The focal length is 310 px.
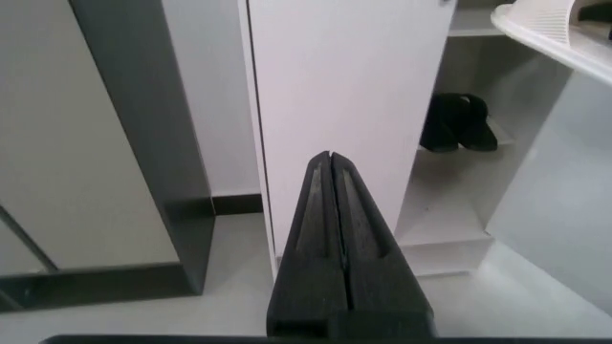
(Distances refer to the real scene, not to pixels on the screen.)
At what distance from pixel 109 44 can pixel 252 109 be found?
0.190 meters

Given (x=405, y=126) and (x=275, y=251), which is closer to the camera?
(x=405, y=126)

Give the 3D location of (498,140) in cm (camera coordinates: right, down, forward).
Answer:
(36.7, -6.7, 58.4)

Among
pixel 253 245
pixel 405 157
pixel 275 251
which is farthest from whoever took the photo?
pixel 253 245

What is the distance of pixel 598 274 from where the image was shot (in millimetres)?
517

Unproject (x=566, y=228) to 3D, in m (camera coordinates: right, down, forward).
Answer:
(0.451, 0.089, 0.531)

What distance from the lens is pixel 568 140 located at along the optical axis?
48.2cm

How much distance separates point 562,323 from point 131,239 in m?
0.910

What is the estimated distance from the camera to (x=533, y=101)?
0.532m

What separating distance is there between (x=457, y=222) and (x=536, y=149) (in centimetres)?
23.6

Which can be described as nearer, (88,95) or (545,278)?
(88,95)

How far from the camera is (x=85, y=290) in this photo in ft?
2.251

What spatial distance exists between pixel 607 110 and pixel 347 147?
36.1cm

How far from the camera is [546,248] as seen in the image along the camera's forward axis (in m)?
0.575

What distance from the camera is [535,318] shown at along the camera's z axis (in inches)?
27.17

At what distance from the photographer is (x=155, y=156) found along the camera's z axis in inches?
19.96

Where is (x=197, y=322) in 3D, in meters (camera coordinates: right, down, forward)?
(-0.229, 0.318, 0.684)

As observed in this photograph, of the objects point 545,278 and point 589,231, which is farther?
point 545,278

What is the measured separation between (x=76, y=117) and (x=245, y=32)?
245 millimetres

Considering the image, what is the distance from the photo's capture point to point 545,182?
1.750 feet

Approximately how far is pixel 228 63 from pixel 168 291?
515 millimetres

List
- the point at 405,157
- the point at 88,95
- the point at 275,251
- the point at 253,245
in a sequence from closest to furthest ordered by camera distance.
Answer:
the point at 88,95 < the point at 405,157 < the point at 275,251 < the point at 253,245

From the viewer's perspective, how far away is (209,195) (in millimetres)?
841
